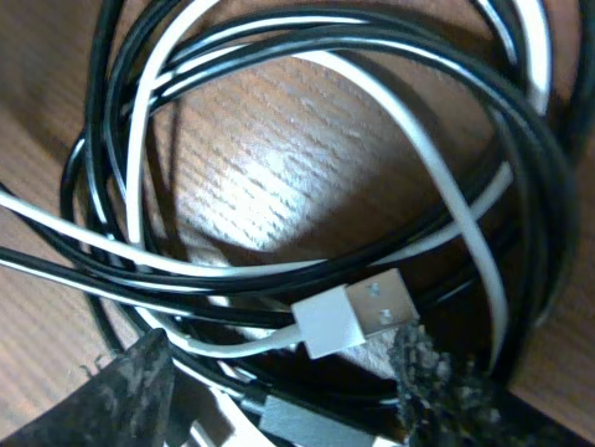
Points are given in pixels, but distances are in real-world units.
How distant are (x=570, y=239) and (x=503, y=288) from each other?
0.016 metres

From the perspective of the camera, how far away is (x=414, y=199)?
0.289 feet

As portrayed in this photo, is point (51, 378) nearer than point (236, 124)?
No

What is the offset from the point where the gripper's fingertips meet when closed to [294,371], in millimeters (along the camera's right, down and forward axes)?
(4, 5, 12)

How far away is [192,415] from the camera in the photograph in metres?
0.120

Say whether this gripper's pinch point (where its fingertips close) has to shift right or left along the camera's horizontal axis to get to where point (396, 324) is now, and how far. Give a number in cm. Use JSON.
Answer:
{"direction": "right", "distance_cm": 2.6}

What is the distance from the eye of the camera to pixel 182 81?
0.094 meters

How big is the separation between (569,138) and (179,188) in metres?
0.087

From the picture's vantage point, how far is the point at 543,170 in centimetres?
7.7

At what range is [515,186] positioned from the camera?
8.2 centimetres

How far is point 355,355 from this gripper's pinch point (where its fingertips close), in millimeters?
20

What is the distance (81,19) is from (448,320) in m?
0.120

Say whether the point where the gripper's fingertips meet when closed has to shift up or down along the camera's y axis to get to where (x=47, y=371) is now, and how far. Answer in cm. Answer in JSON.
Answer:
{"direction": "down", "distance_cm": 1.9}

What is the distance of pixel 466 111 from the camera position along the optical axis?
0.081m

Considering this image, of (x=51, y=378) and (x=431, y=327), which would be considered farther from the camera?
(x=51, y=378)

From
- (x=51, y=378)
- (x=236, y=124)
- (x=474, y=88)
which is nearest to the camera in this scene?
(x=474, y=88)

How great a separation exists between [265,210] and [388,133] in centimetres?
3.4

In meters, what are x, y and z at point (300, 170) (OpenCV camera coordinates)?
(0.001, -0.012, 0.094)

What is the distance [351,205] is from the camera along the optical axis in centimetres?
9.3

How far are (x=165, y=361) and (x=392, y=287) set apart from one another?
2.12 inches

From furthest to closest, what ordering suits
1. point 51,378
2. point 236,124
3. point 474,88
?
point 51,378, point 236,124, point 474,88

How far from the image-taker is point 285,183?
0.096 metres

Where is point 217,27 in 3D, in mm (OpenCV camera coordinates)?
(-18, -45, 90)

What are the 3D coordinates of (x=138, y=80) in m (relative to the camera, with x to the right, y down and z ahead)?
(-0.040, -0.036, 0.099)

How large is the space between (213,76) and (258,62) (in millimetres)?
11

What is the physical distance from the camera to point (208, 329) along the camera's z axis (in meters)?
0.112

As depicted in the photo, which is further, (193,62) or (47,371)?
(47,371)
